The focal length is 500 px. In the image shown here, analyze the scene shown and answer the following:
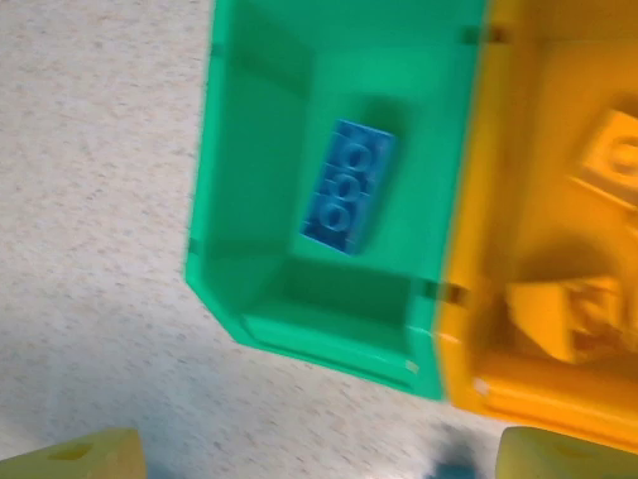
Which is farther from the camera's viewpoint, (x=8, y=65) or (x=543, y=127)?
(x=8, y=65)

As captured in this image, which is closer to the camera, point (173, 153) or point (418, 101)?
point (418, 101)

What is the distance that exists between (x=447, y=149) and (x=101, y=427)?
1.125ft

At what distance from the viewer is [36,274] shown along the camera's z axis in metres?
0.416

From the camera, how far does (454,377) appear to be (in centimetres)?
19.3

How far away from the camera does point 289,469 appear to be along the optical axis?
0.294 m

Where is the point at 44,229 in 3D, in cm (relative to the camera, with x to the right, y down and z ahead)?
(-23.0, -0.8, 41.1)

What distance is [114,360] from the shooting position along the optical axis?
36.9 cm

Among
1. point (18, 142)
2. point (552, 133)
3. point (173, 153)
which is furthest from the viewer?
point (18, 142)

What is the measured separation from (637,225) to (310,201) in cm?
14.8

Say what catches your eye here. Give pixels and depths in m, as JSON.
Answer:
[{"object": "green container", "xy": [272, 149], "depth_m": 0.264}]

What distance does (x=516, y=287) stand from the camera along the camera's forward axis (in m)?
0.220

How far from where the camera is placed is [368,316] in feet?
0.883

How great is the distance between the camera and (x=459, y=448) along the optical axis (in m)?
0.247

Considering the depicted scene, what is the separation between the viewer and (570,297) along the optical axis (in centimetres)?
20.1

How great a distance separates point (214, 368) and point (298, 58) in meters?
0.198

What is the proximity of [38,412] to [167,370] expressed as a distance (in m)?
0.163

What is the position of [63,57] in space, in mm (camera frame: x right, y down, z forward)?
(-205, -146, 400)
